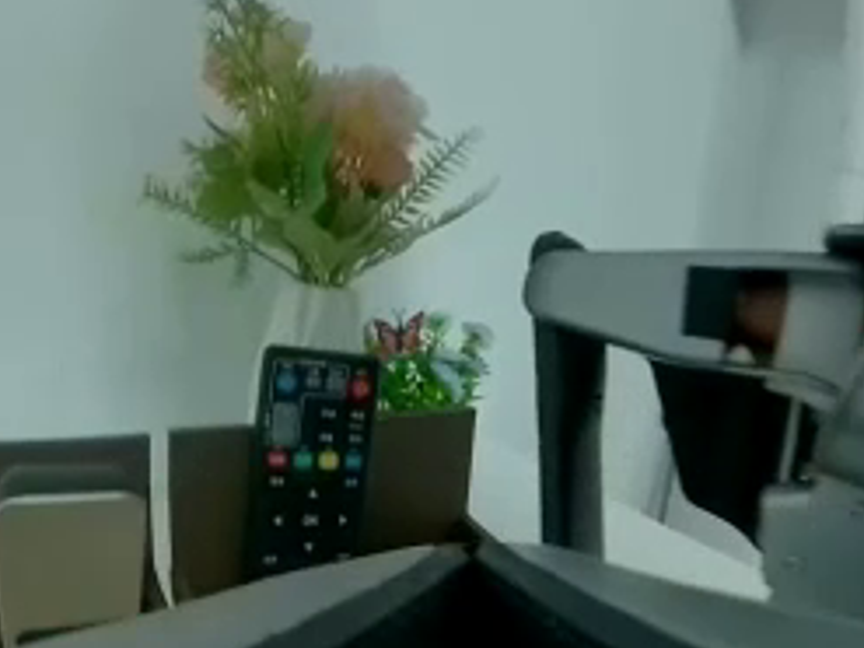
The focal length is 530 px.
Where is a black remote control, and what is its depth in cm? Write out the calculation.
Position in the image: (320, 401)
Opposite edges: (252, 462), (370, 474)
Size in the image = sqrt((370 - 252)^2 + (474 - 462)^2) = 119 px
Actual size ≈ 4.8 cm
Depth = focal length * actual size / size in the image = 530 * 4.8 / 119 = 21.4 cm
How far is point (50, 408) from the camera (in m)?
0.319
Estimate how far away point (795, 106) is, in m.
1.003
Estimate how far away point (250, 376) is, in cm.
43.1
